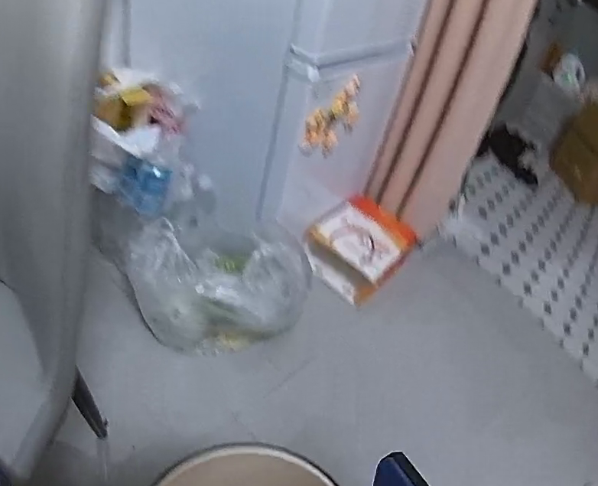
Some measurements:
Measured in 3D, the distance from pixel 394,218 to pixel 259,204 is 46.0 cm.
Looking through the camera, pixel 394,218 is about 133.2 cm away.
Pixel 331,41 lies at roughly 78.9 cm from the camera.
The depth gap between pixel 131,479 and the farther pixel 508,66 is 23.9 cm.
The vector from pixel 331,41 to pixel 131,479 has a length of 88.1 cm.
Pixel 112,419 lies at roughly 82.5 cm from the camera.
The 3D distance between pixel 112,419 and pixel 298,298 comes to 44.5 cm.
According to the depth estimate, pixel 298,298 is 93.2 cm from the camera.
